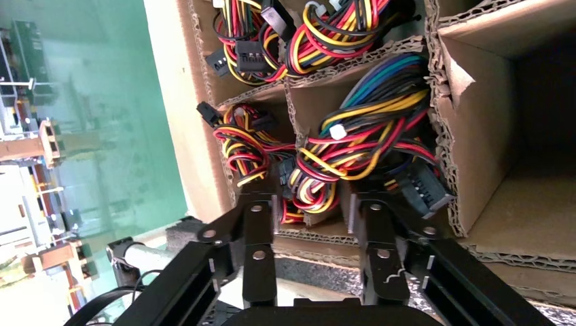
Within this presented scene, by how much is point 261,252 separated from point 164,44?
0.26 meters

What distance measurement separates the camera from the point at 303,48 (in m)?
0.14

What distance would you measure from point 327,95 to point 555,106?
0.699ft

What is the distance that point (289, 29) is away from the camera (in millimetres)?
158

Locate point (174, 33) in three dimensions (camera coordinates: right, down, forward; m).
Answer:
(-0.094, -0.109, 0.242)

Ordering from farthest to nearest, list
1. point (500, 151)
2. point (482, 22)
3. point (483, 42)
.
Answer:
1. point (500, 151)
2. point (483, 42)
3. point (482, 22)

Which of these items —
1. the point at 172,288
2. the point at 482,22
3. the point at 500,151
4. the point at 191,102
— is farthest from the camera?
the point at 191,102

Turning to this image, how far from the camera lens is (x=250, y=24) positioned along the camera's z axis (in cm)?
16.6

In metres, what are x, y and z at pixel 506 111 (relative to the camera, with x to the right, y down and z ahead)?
(0.161, -0.040, 0.217)

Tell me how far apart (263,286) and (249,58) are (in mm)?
126

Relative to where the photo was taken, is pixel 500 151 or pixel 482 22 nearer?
pixel 482 22

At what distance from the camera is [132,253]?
1.287 feet

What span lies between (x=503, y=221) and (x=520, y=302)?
0.263 ft

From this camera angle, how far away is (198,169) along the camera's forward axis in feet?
0.88

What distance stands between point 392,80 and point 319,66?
0.04 m

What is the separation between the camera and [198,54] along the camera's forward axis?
0.758 ft

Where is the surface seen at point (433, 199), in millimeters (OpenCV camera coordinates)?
(63, 14, 127)

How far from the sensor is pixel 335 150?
0.422 ft

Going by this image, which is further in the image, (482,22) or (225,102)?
(225,102)

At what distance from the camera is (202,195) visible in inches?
10.77

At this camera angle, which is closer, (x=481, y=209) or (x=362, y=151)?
(x=362, y=151)

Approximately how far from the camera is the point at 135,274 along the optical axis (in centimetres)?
41.5

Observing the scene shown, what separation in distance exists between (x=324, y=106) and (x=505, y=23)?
96 mm
